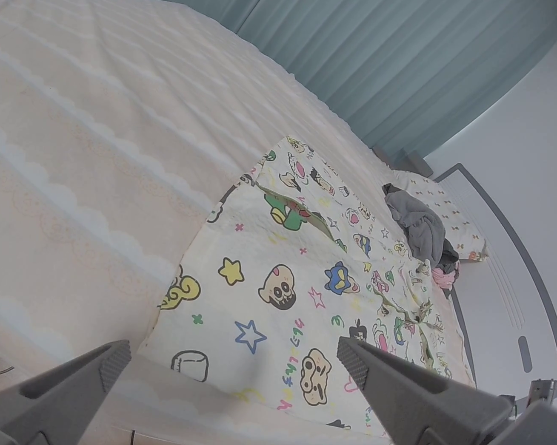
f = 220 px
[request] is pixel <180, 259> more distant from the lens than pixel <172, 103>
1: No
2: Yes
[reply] 1
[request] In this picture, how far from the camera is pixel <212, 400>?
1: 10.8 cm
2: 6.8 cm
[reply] 1
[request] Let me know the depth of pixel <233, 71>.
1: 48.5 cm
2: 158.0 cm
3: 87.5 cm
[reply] 1
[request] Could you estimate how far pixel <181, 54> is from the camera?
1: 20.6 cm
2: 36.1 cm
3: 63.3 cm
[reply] 2
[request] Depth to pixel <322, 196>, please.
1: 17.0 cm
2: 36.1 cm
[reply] 2
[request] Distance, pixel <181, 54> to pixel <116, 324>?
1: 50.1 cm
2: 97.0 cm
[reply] 1
